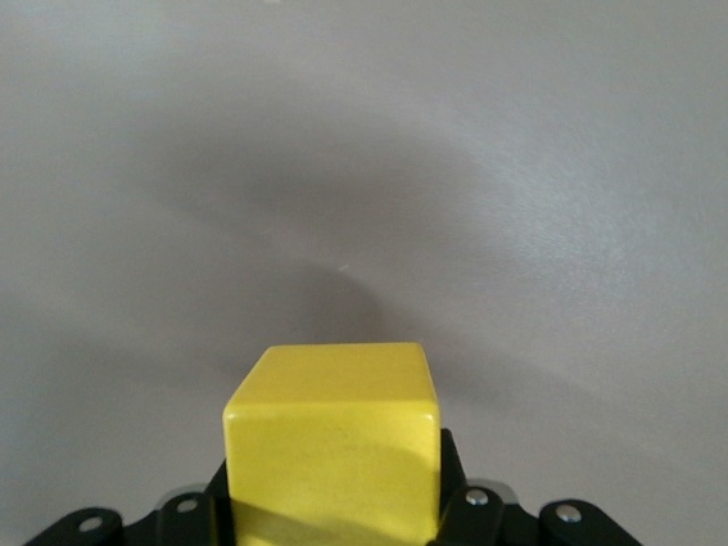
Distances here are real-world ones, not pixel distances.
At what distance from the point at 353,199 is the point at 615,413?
152 millimetres

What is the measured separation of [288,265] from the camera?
225mm

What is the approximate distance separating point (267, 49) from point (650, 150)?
166 mm

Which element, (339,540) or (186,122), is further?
(186,122)

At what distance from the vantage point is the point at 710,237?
0.204 m

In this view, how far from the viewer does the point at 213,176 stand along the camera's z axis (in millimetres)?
223

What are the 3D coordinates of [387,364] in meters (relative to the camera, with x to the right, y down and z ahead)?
(0.006, 0.025, 0.138)

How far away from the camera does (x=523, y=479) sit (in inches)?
9.02

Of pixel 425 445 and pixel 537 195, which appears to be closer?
pixel 425 445

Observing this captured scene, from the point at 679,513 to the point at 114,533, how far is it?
238mm

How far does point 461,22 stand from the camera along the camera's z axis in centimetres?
20.2

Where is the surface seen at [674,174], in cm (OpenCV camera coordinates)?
(13.0, -4.1, 20.2)

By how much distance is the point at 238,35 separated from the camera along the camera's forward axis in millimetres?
212

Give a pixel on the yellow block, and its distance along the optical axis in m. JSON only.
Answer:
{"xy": [334, 451], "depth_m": 0.113}

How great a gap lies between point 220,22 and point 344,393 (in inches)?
6.87

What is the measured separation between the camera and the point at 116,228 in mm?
231

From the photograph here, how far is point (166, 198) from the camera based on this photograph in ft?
0.742

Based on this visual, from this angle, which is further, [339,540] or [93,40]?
[93,40]
